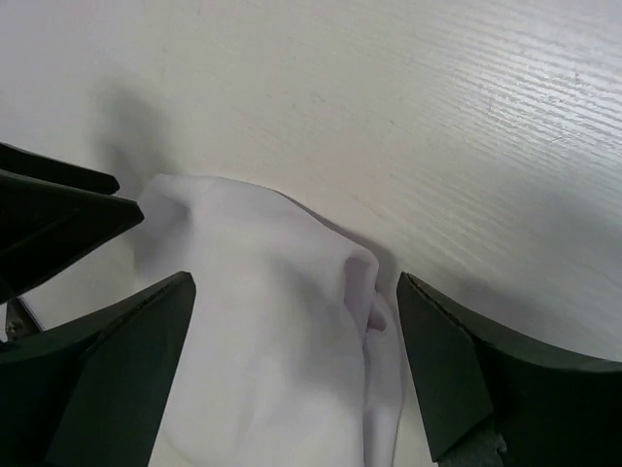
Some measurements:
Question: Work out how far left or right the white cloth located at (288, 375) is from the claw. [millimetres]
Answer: 9 millimeters to the left

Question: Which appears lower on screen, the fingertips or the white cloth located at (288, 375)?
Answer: the white cloth located at (288, 375)

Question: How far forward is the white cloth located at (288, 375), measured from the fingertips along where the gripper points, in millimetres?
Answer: ~8 millimeters

